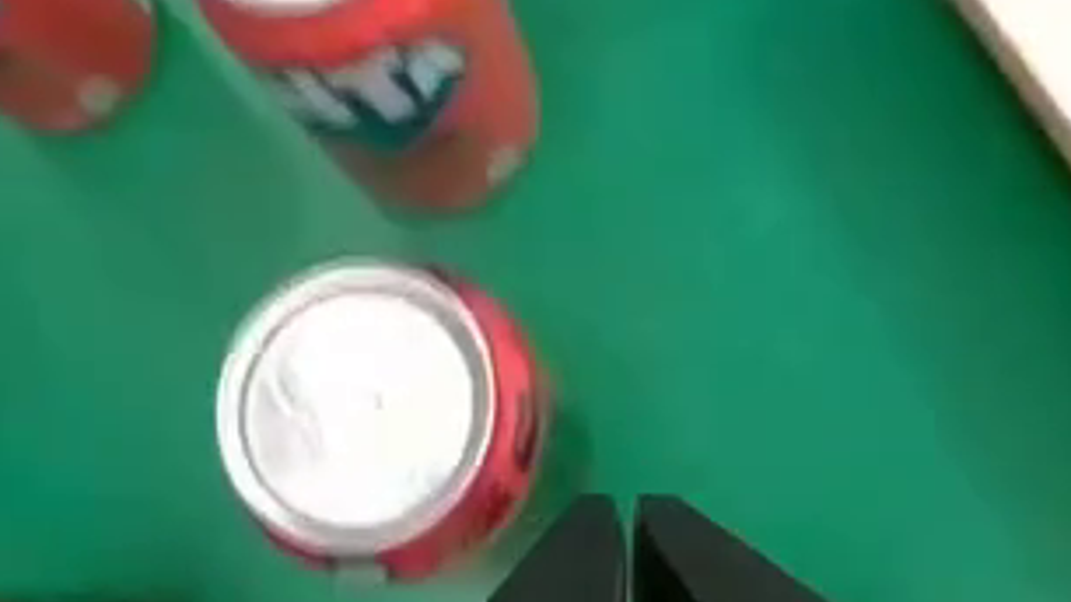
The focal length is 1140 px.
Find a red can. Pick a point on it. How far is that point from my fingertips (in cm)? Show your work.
Where the fingertips would meet: at (646, 555), depth ~ 10.9 cm
Red can: at (376, 421), depth ~ 21.1 cm
Ahead = object depth - fingertip depth = 21.1 - 10.9 = 10.2 cm
Right of the fingertips ~ -4.0 cm
Down from the fingertips ~ -0.7 cm
Distance = sqrt(ahead**2 + right**2 + down**2) = sqrt(10.2**2 + (-4.0)**2 + (-0.7)**2) = 11.0 cm
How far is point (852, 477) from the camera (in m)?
0.32
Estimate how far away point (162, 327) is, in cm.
35.7
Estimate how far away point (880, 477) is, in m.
0.31
